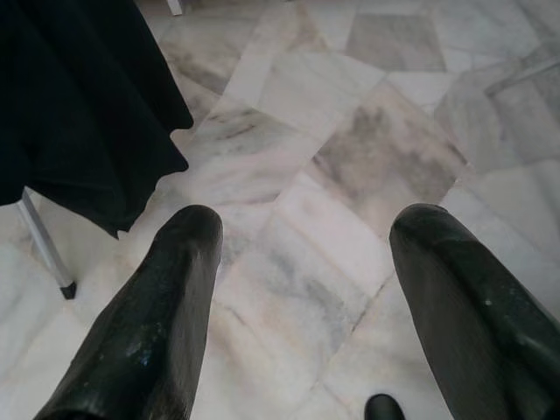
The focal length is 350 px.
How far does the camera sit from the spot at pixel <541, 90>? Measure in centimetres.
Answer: 87.5 centimetres
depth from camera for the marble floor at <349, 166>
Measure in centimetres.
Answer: 82.4 centimetres
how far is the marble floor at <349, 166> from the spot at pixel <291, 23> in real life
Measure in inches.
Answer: 22.0 inches
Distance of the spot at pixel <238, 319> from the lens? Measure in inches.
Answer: 27.3 inches
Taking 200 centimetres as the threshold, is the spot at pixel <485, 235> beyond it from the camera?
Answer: no
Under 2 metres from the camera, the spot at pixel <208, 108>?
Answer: yes
